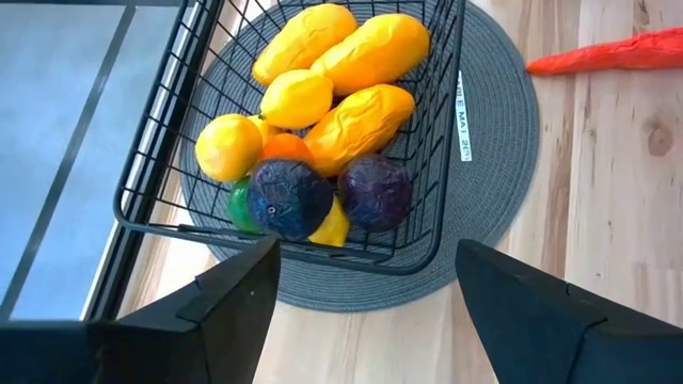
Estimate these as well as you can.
If the two vertical halves of the frame changed places, would the part of the basket at (160,164) be found to the left of the centre line? Answer: no
Suppose a check flags an error unless the yellow lemon at (269,131) sits right of the gripper from the camera's view. Would the check pass? Answer: no
